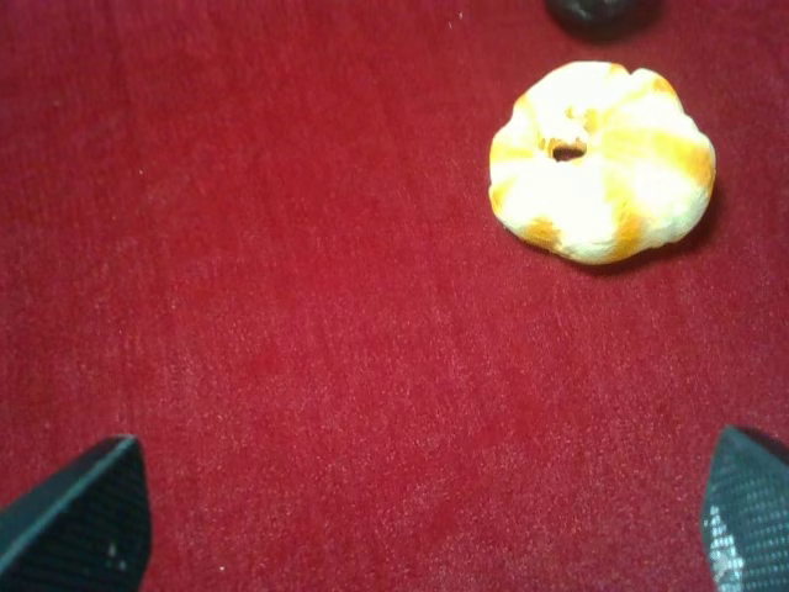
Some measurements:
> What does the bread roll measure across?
The true width of the bread roll is 106 mm.
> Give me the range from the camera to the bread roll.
The bread roll lies at roughly 352 mm from the camera.
